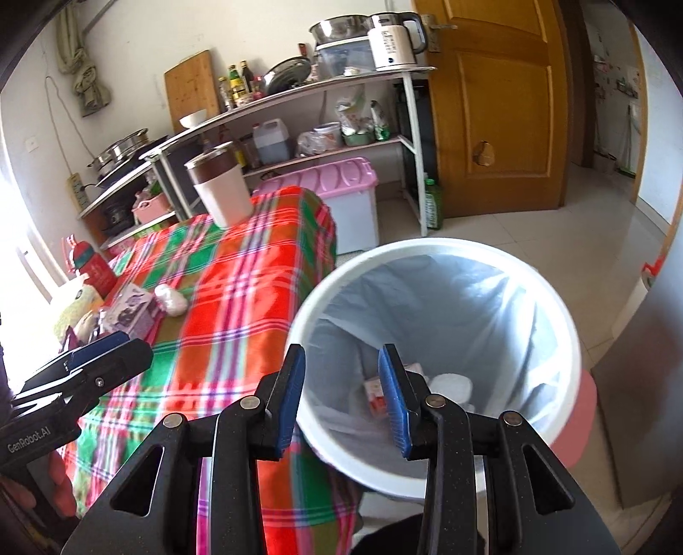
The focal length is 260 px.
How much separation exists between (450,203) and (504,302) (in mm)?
1039

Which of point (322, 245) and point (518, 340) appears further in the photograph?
point (322, 245)

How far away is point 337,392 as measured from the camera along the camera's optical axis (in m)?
0.239

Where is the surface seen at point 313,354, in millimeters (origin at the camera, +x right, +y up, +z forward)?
(-22, -56, 217)

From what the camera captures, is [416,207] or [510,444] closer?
[510,444]

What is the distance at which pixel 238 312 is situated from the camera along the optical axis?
0.836 ft

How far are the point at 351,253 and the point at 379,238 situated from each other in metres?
0.160

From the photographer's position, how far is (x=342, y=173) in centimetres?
101.7

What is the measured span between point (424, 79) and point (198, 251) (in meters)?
1.049

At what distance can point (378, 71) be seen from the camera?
2.150 ft

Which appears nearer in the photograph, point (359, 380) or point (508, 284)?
point (508, 284)

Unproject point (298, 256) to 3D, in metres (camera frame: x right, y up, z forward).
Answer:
(-0.051, 0.038, 0.321)

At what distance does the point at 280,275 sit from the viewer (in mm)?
282

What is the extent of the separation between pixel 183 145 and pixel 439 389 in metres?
1.372

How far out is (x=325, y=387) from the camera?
0.719ft

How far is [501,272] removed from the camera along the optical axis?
0.229 metres

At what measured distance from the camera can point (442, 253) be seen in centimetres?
26.6
